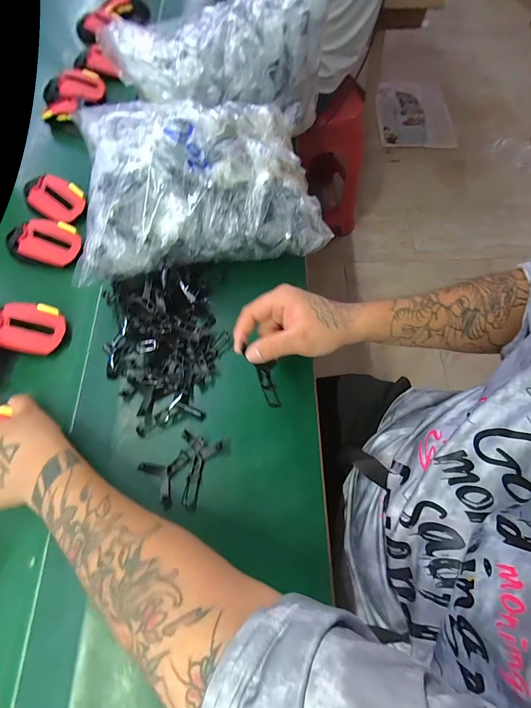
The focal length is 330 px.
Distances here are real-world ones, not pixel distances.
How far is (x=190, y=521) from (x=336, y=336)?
0.25 m

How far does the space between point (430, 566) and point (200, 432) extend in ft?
0.88

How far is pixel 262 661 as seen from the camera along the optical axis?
0.20 meters

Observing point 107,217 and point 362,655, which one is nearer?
point 362,655

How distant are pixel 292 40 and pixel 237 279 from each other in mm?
314

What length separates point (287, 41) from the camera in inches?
17.15

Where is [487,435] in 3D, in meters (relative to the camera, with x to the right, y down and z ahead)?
(0.185, 0.068, 0.279)

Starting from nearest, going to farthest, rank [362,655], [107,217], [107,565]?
[362,655]
[107,565]
[107,217]

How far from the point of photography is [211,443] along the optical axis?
401 mm

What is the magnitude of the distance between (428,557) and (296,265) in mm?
377

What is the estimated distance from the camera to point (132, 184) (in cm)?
37.5

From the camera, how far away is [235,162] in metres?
0.39

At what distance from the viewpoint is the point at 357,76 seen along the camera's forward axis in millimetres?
1378

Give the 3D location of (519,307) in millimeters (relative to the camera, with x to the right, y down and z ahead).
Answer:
(276, -50, 364)

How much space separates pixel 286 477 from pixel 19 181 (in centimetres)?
75.6

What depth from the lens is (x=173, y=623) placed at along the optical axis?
0.21 metres

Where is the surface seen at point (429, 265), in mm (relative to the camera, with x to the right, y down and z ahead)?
(663, -360, 1355)

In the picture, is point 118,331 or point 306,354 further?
point 118,331

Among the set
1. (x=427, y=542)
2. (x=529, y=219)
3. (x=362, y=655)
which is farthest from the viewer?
(x=529, y=219)

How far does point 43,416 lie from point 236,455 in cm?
22.1

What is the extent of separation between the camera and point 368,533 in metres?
0.39

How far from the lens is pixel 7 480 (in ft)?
1.05
